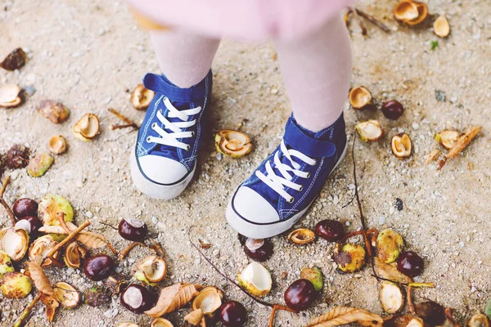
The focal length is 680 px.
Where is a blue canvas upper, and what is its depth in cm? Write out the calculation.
Position in the image: (181, 105)
Edge pixels: (149, 179), (209, 71)
Size in pixels = sqrt((209 - 149)^2 + (179 - 71)^2) = 124 px
True size ≈ 13.5 cm
Distance = focal length * true size / size in pixels = 680 * 13.5 / 124 = 74.0 cm
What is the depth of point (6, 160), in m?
0.788
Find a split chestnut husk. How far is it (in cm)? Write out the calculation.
Position in the image: (232, 143)
Edge pixels: (215, 139), (251, 148)
Size in pixels = sqrt((251 - 215)^2 + (148 - 139)^2) = 37 px
True size ≈ 4.3 cm
Distance = focal length * true size / size in pixels = 680 * 4.3 / 37 = 79.0 cm
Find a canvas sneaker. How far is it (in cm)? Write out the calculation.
Position in the image: (168, 136)
Edge pixels: (154, 197), (182, 89)
Size in pixels = sqrt((182 - 154)^2 + (197 - 89)^2) = 112 px
True size ≈ 12.2 cm
Distance = focal length * true size / size in pixels = 680 * 12.2 / 112 = 74.1 cm
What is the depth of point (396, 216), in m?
0.751
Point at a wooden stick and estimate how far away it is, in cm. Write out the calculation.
Position in the image: (67, 239)
Edge pixels: (44, 259), (88, 221)
Size in pixels = sqrt((88 - 44)^2 + (259 - 221)^2) = 58 px
True size ≈ 6.2 cm
Distance = focal length * true size / size in pixels = 680 * 6.2 / 58 = 72.7 cm
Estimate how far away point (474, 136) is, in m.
0.778
